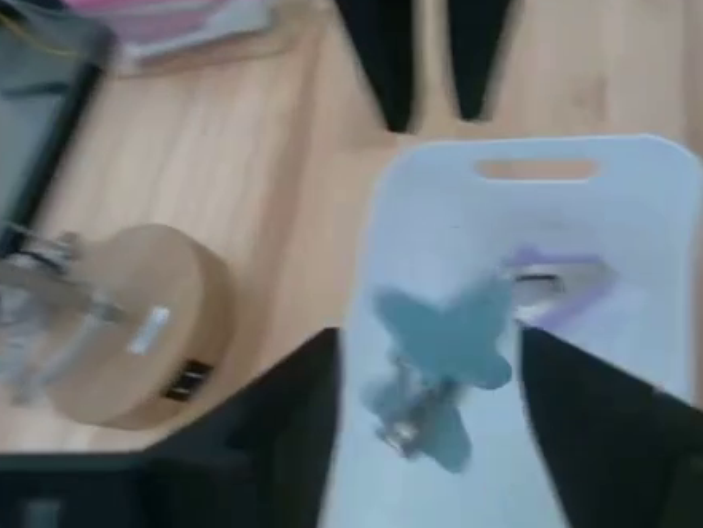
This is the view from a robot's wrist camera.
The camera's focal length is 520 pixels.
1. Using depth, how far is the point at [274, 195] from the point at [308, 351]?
12.2 inches
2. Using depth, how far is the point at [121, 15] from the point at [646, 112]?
17.7 inches
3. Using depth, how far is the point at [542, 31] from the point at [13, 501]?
15.6 inches
